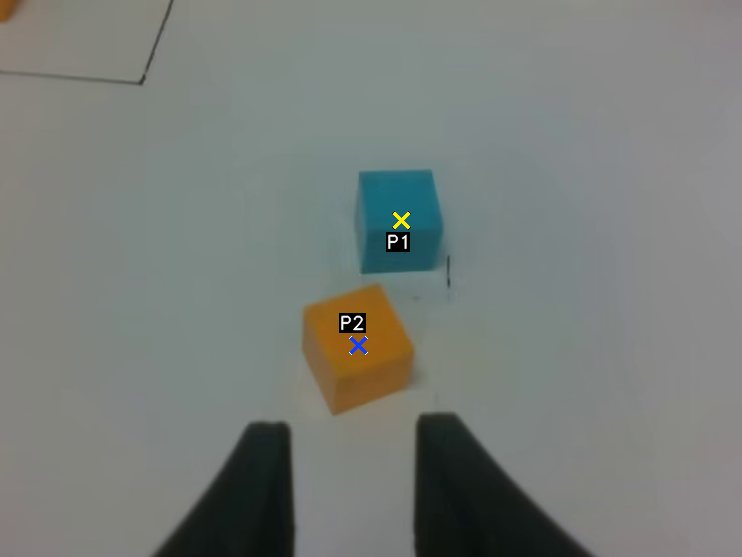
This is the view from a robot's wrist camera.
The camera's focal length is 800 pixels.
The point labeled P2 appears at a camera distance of 36.9 cm.
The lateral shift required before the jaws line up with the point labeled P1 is 4.2 cm to the right.
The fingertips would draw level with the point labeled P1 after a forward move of 29.1 cm.
